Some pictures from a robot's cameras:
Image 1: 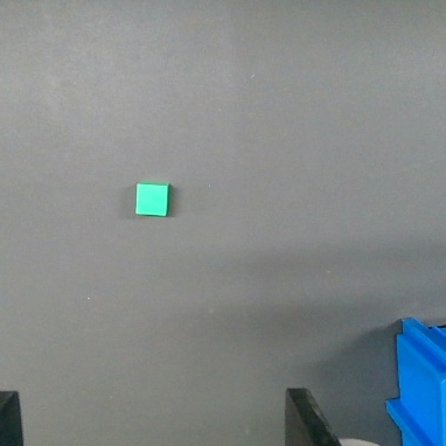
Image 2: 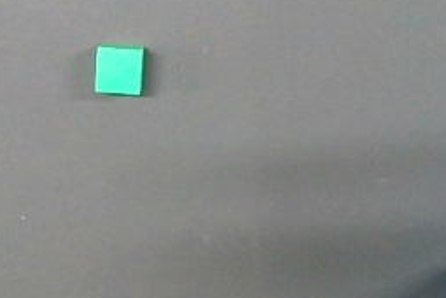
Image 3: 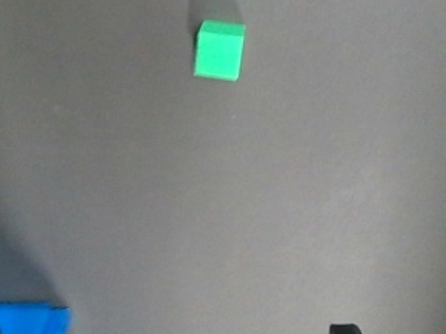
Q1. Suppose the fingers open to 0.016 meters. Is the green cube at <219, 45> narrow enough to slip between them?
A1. No

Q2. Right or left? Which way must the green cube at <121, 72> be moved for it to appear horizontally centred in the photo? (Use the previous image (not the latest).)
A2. Right

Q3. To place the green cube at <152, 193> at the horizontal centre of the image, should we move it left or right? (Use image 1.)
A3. Right

